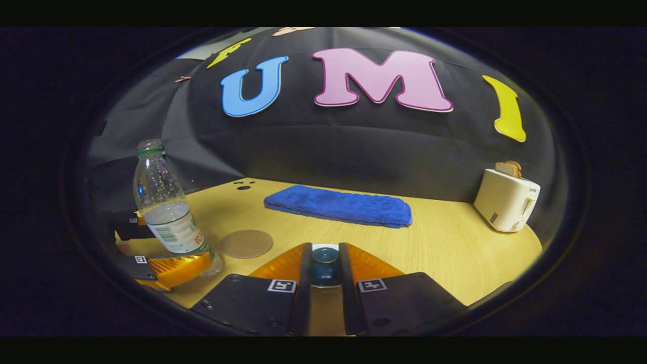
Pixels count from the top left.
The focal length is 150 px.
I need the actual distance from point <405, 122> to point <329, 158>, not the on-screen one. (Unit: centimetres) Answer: approx 26.4 centimetres
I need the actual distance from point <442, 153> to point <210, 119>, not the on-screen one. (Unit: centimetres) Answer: approx 89.5 centimetres
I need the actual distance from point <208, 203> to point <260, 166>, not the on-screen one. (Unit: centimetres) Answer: approx 27.4 centimetres
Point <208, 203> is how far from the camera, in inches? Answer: Somewhere near 15.3 inches.
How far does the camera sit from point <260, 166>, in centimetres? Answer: About 57.2 centimetres from the camera.
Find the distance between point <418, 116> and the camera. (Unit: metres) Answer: It's roughly 0.290 metres from the lens.
